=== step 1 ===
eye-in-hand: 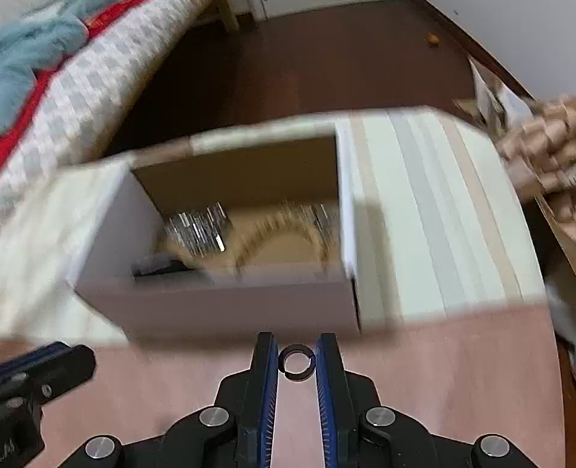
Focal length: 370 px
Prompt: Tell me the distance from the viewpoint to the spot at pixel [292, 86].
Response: 1360 mm

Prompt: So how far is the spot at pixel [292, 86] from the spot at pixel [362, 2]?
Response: 1124 mm

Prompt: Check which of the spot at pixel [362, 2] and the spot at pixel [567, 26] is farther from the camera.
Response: the spot at pixel [362, 2]

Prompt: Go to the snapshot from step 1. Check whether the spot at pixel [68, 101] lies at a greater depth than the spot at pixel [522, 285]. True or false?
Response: true

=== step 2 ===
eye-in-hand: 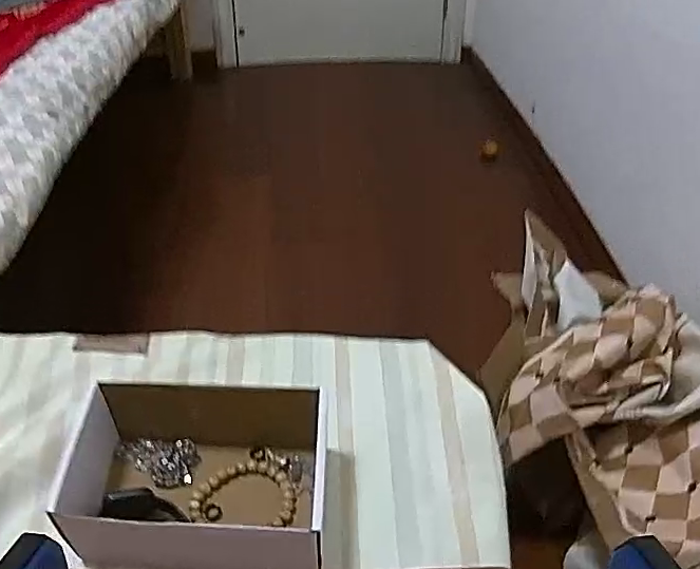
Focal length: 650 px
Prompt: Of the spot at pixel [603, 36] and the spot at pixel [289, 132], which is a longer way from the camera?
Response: the spot at pixel [289, 132]

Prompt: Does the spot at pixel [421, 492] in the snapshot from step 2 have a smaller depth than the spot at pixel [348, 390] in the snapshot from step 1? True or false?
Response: false

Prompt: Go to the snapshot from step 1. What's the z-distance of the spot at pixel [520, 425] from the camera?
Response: 163 mm

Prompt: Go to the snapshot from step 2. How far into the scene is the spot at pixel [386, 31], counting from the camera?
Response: 2371 mm

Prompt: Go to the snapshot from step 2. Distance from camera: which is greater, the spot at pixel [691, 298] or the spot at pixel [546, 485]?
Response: the spot at pixel [691, 298]

